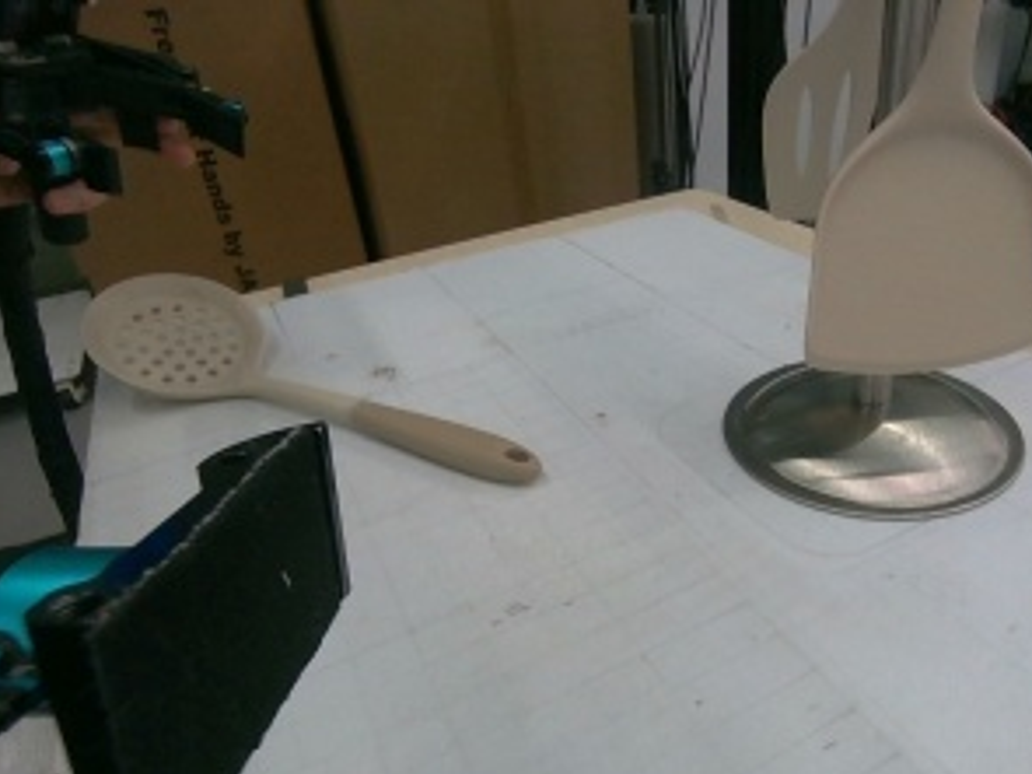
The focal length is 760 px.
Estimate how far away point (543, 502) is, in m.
0.36
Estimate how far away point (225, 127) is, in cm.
42.0
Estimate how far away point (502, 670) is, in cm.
27.9
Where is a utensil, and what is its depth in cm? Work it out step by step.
Position in the image: (928, 292)
Endpoints: (928, 50), (928, 369)
Span in the image = 369 - 50 = 319 px
Actual span ≈ 11.7 cm
Distance = focal length · actual span / span in the image = 760 · 11.7 / 319 = 27.9 cm
